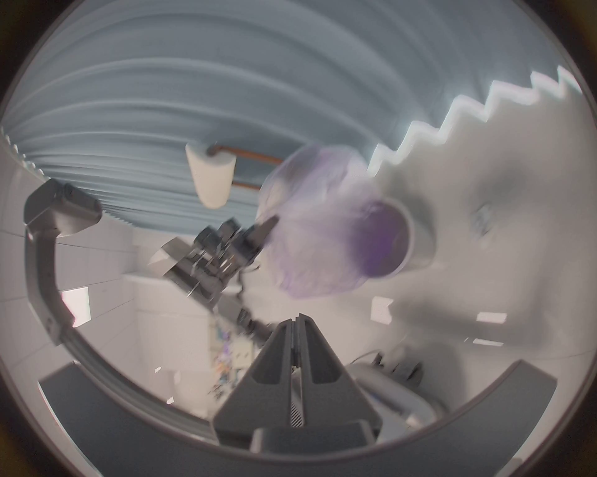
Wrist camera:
(1) Give me the range from the camera to point (387, 357). Round it. Reply in plain English.
Solution: The picture puts point (387, 357) at a depth of 51 centimetres.
(2) Give me the range from the camera to point (413, 170). Round it. Reply in plain English.
Solution: The picture puts point (413, 170) at a depth of 59 centimetres.
(3) Give me the range from the camera to point (385, 330). Round it. Reply in plain English.
Solution: The picture puts point (385, 330) at a depth of 56 centimetres.
(4) Give me the range from the camera to point (255, 329). Round it. Reply in plain English.
Solution: The picture puts point (255, 329) at a depth of 47 centimetres.
